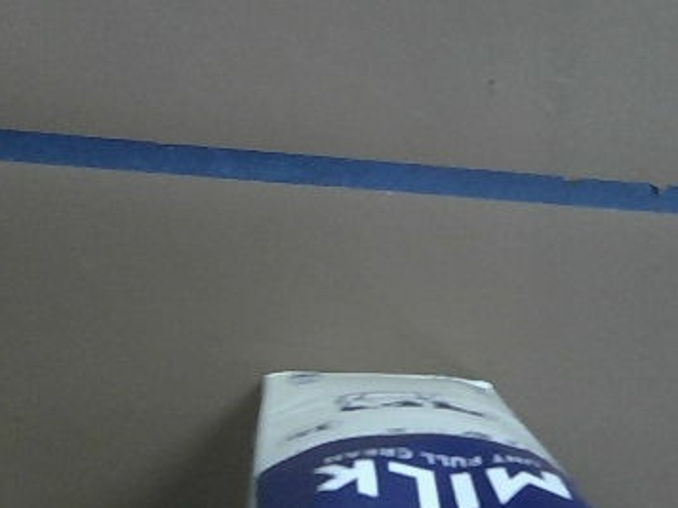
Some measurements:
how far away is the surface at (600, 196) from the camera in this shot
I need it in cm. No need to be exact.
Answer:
30 cm
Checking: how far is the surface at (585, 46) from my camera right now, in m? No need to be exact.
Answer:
0.29 m
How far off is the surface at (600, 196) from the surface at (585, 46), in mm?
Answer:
51 mm
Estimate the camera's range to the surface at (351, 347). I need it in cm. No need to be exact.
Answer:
29 cm
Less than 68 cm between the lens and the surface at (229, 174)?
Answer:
yes
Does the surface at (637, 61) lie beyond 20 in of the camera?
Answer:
no
